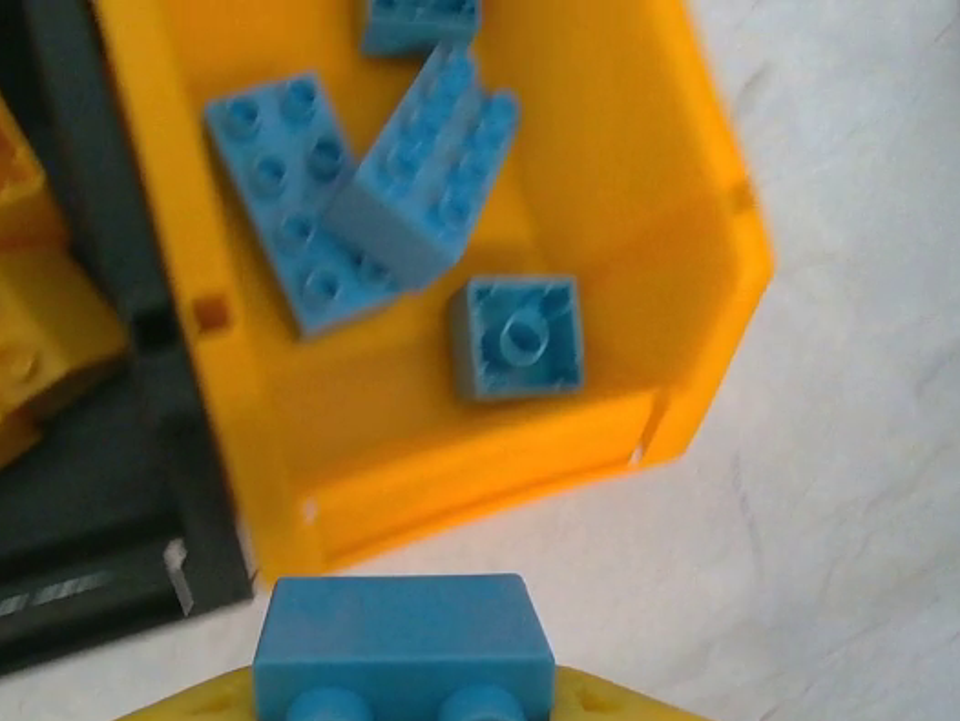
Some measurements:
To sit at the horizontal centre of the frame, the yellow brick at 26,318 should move right.
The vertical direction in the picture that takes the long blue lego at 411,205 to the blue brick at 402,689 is down.
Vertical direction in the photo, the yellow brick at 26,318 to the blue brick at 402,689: down.
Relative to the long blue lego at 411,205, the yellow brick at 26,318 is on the left in the image.
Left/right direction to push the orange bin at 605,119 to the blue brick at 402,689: left.
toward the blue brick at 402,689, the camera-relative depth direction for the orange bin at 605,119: closer
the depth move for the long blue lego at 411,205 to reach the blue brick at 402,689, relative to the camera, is closer
